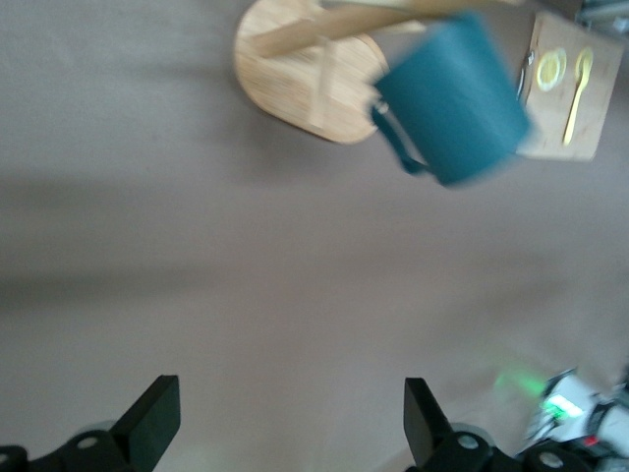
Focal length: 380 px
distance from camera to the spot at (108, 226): 38.2 cm
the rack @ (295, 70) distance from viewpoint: 43.3 cm
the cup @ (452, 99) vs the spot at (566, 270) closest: the cup @ (452, 99)
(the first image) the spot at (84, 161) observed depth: 35.5 cm
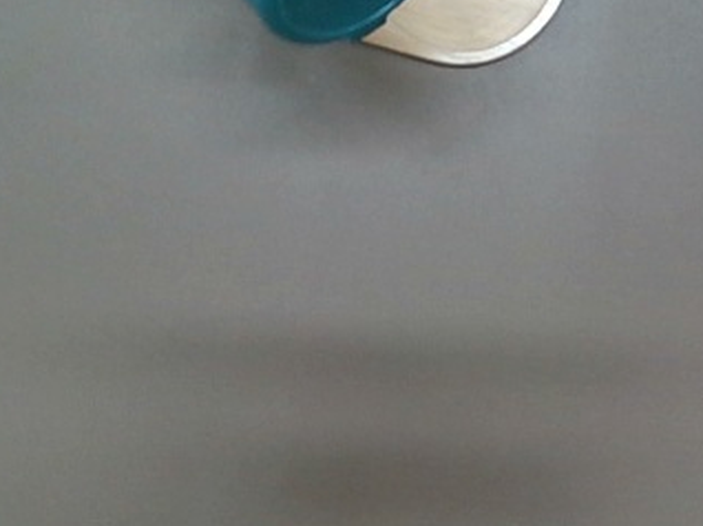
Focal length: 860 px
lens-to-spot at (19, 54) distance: 56.7 cm
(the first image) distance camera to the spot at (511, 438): 113.7 cm
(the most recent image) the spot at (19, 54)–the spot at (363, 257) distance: 24.5 cm
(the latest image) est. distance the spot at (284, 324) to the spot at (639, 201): 24.6 cm
